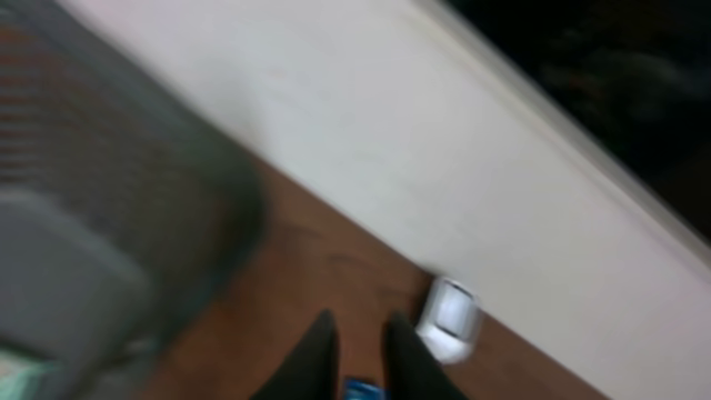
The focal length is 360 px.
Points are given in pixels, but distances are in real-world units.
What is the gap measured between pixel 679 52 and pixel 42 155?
73.1cm

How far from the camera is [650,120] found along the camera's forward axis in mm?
487

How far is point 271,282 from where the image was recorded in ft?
1.83

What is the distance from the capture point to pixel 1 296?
14.10 inches

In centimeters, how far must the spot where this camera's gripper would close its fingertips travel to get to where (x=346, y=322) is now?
52.4

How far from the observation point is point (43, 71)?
0.30 meters

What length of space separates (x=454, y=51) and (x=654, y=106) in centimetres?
28.0

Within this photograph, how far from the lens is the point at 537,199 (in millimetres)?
558

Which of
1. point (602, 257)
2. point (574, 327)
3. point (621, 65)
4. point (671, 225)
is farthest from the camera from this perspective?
point (574, 327)

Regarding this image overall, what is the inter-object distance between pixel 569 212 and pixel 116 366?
24.85 inches

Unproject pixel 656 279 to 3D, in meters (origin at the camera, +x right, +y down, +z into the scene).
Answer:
(0.496, 0.130, 0.595)

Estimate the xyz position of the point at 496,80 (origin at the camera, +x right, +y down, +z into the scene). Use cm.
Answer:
(18.0, -15.8, 47.1)

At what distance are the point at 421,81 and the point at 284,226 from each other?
0.32 metres

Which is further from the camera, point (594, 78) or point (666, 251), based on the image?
point (666, 251)

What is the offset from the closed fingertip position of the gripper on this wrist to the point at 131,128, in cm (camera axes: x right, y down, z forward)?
(-19.8, -9.8, 21.8)

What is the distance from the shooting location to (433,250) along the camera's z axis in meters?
0.70

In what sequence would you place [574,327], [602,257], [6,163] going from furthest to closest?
[574,327], [602,257], [6,163]

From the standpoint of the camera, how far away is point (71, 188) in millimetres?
394

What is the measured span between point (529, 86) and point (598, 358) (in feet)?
2.13

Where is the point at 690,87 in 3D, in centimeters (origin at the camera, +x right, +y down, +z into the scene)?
(42.0, -14.4, 45.2)

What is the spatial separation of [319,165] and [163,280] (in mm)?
314

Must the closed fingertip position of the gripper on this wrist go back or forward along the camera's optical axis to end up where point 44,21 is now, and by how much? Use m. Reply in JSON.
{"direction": "forward", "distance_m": 0.175}

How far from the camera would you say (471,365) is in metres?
0.69

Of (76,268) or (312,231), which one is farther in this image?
(312,231)

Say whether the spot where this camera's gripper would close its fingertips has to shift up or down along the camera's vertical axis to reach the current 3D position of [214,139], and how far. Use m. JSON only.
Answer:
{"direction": "up", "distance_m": 0.086}

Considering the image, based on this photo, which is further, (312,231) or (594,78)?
(312,231)

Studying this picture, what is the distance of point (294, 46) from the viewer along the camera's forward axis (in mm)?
508
